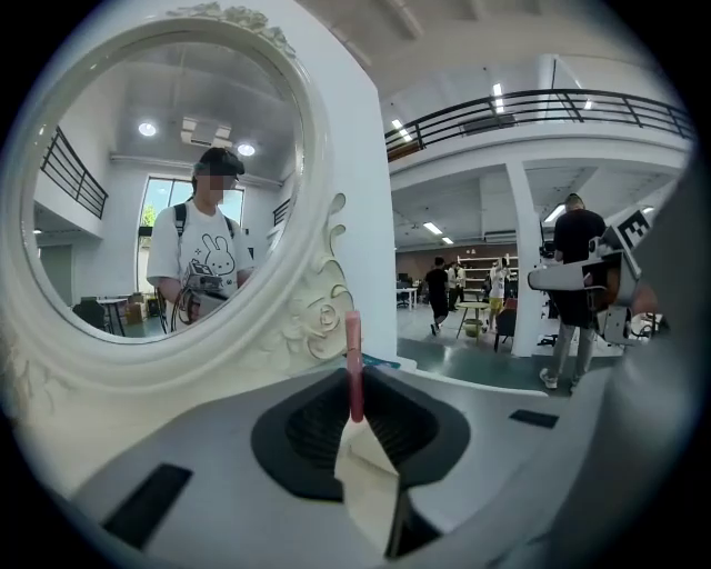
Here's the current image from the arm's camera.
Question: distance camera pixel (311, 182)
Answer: ~24.6 centimetres

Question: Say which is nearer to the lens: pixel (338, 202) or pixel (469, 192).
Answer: Pixel (338, 202)

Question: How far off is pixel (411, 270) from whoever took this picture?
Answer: ~531.0 centimetres

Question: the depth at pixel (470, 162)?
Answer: ~168.0 centimetres

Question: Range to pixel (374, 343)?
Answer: ~48.6 centimetres

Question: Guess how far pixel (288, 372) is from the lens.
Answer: ~22.5 centimetres

